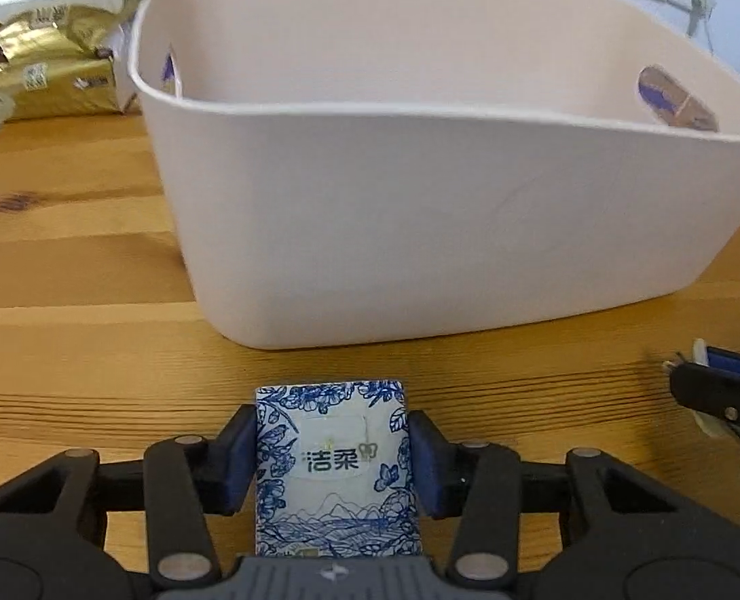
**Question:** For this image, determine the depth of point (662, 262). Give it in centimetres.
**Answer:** about 20.7cm

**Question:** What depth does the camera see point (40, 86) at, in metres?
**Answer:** about 0.289m

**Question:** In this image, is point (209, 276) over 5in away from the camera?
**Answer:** yes

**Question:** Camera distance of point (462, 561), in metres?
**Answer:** about 0.063m

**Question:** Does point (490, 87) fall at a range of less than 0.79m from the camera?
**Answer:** yes

